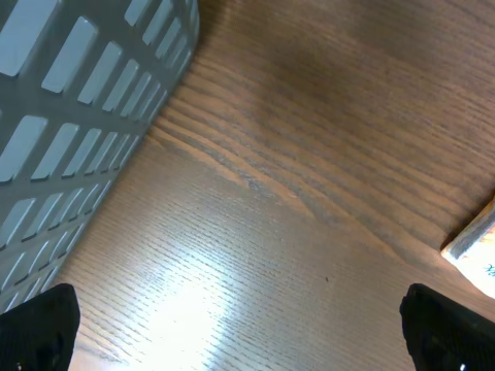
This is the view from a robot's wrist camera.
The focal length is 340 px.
Tell me if the tool tip is pointed at the grey basket @ (42, 77) with no more than 4 cm of miss. Answer yes or no.
Answer:
no
Find the distance between the grey basket @ (42, 77) and the camera.
Answer:
11.5 cm
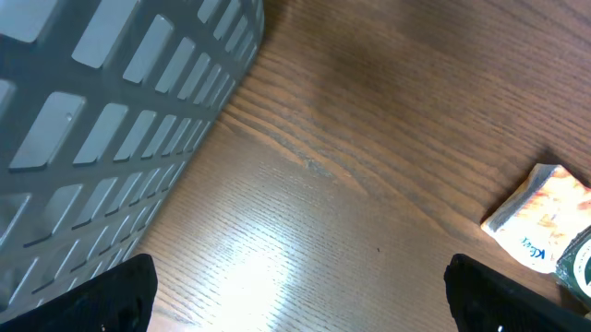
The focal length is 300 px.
Find the distance between the grey basket @ (124, 68) and the camera.
Answer:
10.3 cm
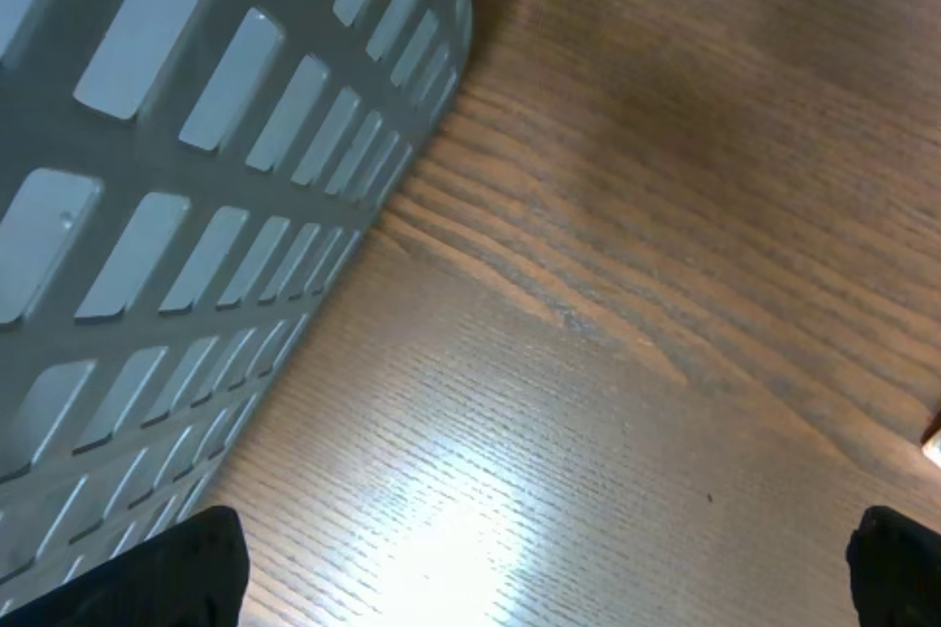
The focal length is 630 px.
Find the distance between the grey basket @ (179, 122) and the camera.
Answer:
10.3 cm
